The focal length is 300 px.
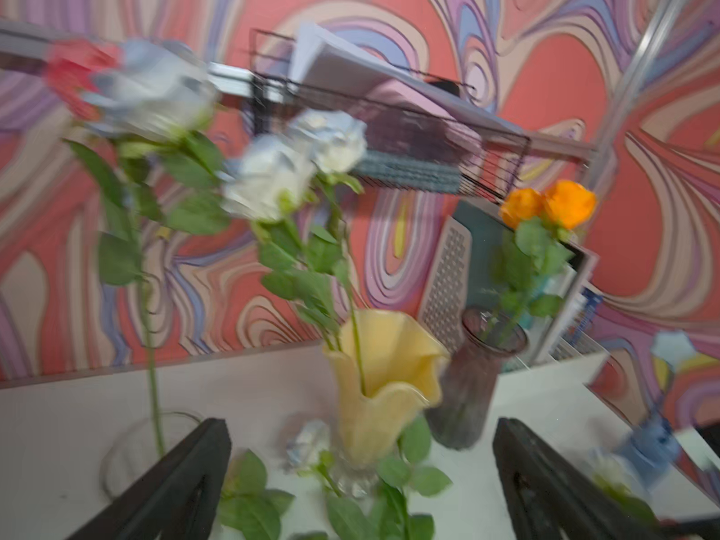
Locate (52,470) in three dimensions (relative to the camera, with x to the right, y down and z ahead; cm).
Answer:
(-39.6, 24.2, 38.9)

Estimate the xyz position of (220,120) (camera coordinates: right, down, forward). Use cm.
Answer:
(-20.8, -20.8, 44.5)

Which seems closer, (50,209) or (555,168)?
(50,209)

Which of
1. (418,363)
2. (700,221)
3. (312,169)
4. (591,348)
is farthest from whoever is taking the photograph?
(591,348)

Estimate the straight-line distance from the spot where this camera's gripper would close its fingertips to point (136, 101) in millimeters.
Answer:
215

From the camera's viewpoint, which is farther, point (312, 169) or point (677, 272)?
point (677, 272)

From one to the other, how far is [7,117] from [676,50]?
1.100 m

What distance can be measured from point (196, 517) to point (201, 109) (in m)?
0.216

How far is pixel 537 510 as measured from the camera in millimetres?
80

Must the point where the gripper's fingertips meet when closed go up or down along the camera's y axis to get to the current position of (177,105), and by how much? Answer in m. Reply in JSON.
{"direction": "up", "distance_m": 0.148}

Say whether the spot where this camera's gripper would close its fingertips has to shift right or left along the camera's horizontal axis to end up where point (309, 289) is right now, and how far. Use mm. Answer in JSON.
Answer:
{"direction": "left", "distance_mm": 44}

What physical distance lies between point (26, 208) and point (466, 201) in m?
0.697

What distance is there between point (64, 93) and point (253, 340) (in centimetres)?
48.5

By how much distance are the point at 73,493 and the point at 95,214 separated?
0.341 metres

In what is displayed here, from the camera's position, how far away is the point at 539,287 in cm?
45.0

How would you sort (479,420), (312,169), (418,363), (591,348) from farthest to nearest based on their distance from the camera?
(591,348)
(479,420)
(418,363)
(312,169)

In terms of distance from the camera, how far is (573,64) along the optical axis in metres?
0.608

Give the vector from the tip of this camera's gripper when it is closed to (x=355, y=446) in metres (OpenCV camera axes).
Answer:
(-0.006, 0.162, 0.293)

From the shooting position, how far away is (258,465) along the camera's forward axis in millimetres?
423

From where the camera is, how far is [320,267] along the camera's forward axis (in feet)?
0.892

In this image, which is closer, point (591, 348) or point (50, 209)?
point (50, 209)

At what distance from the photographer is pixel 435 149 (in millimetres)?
394

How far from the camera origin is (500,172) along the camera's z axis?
675 millimetres

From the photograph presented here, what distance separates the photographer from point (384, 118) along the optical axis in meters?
0.343

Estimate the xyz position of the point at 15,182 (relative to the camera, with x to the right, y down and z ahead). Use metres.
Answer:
(-0.447, -0.106, 0.387)

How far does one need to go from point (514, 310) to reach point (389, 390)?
0.839 ft

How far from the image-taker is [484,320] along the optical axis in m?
0.473
